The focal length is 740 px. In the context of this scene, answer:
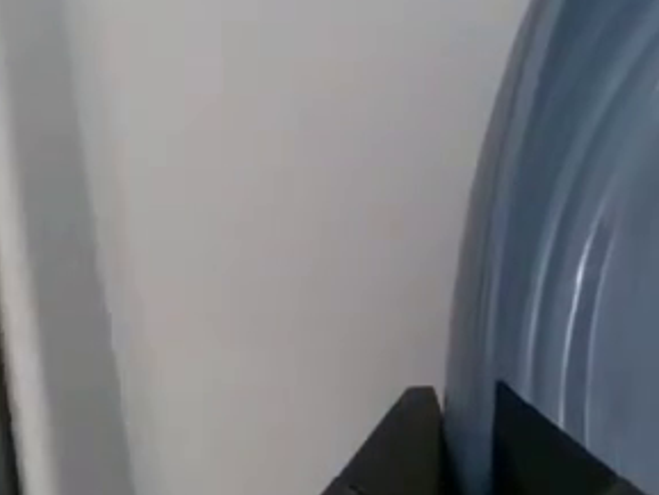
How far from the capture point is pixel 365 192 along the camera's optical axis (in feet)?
0.697

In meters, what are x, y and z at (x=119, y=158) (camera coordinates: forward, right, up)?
(0.233, -0.064, 0.027)

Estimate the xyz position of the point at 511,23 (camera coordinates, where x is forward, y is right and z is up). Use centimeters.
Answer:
(20.9, 5.1, 6.2)

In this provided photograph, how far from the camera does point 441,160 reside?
20.8 centimetres

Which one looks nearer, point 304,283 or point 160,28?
point 304,283

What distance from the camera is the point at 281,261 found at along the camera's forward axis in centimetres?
21.6

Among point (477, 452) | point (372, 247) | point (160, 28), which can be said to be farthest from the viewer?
point (160, 28)

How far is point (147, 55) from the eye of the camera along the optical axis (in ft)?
0.774

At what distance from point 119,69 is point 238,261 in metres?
0.073

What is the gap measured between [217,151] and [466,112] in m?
0.074

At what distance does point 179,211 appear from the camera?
0.226m

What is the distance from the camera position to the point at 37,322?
21.0 cm

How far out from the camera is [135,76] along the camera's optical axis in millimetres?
236

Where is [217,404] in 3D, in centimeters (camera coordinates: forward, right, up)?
(21.4, -3.2, -4.6)

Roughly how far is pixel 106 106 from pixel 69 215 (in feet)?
0.122

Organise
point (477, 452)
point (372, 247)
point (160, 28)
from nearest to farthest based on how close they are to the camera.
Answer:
point (477, 452) → point (372, 247) → point (160, 28)

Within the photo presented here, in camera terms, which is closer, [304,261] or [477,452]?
[477,452]

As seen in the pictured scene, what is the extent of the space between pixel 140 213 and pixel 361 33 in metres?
0.085

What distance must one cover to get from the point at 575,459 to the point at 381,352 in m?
0.128

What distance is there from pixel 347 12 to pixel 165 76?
59mm

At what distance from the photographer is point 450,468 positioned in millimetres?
87

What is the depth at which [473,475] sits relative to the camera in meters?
0.085

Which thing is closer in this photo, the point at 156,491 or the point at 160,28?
the point at 156,491
